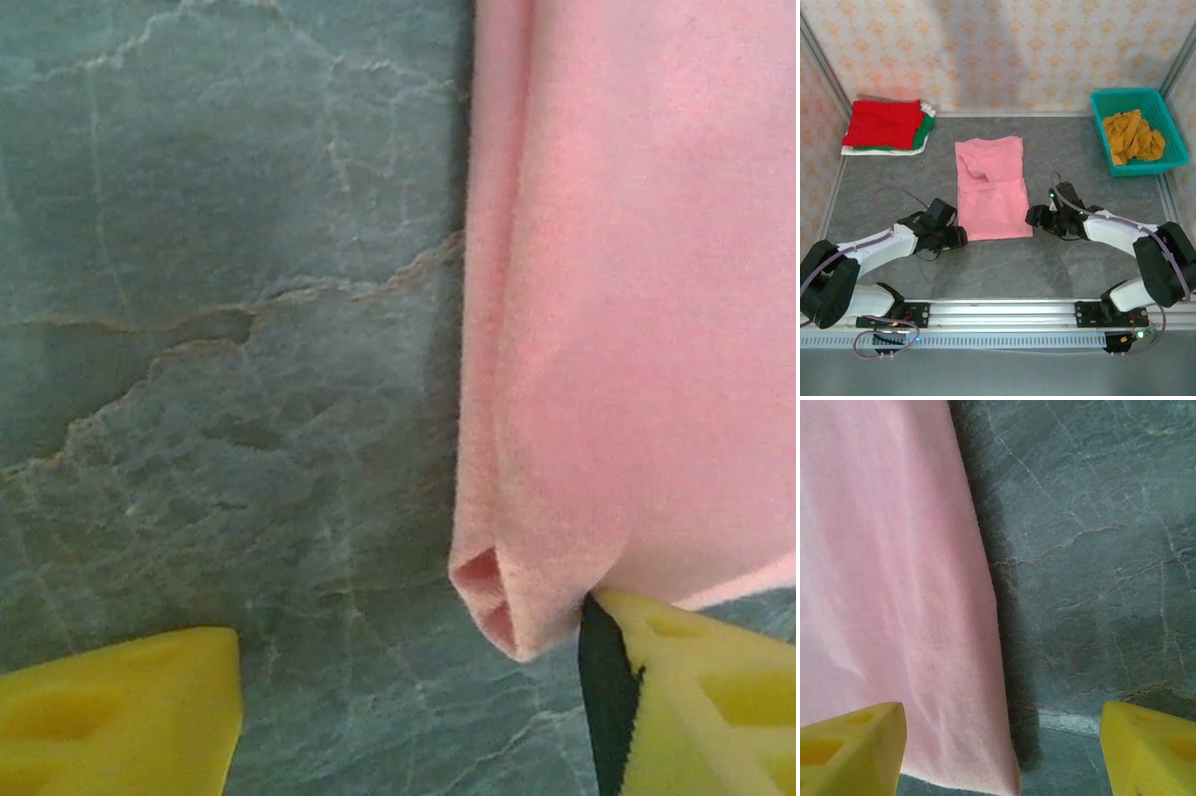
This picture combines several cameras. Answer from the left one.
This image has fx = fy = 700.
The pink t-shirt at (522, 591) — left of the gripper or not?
No.

